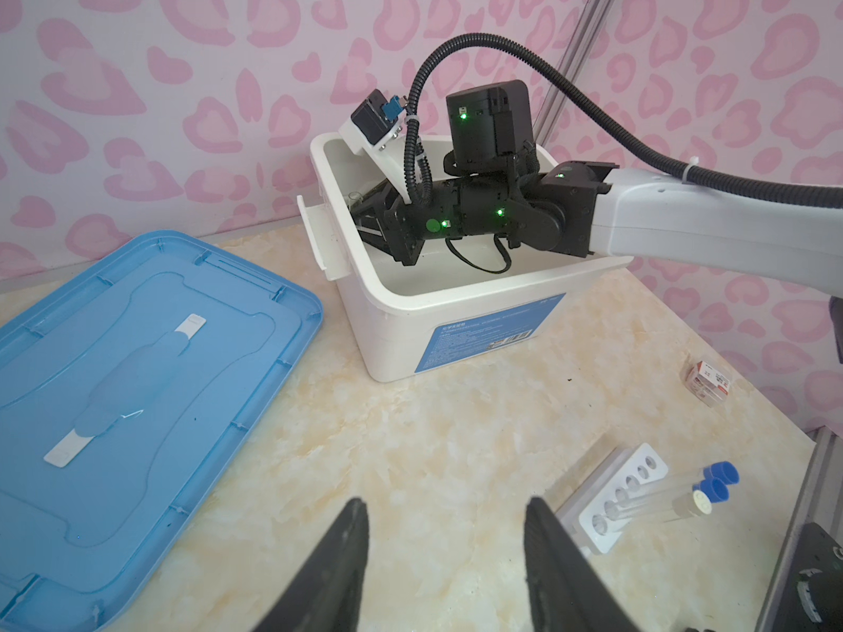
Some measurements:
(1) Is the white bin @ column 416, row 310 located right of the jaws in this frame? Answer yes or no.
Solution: No.
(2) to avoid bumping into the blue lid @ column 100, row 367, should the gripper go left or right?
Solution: Right.
